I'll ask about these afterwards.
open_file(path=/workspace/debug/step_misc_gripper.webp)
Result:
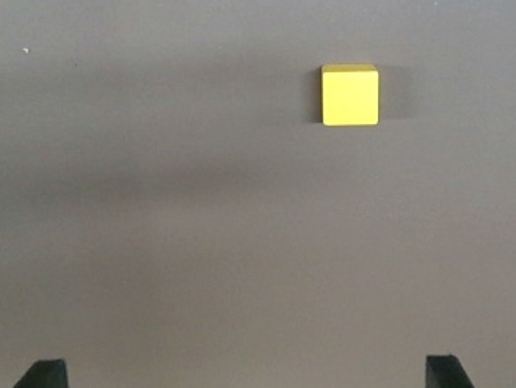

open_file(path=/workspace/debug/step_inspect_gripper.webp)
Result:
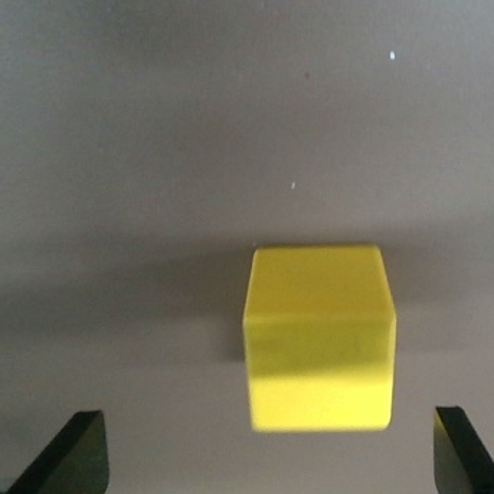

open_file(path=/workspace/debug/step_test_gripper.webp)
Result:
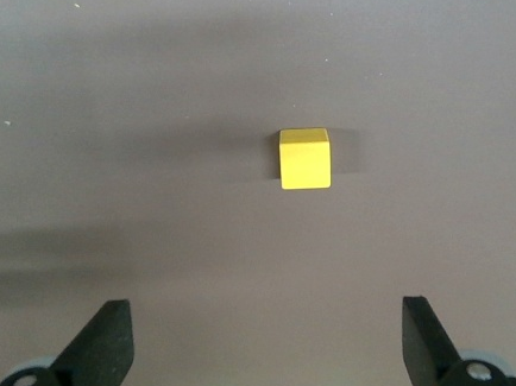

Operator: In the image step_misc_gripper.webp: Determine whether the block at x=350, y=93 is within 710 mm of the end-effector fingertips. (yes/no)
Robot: yes
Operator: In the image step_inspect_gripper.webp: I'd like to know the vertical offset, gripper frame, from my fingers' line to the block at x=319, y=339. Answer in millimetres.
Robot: up 17 mm
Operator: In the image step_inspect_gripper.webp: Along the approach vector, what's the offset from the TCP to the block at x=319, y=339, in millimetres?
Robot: approximately 22 mm
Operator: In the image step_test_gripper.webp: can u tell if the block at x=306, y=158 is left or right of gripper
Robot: right
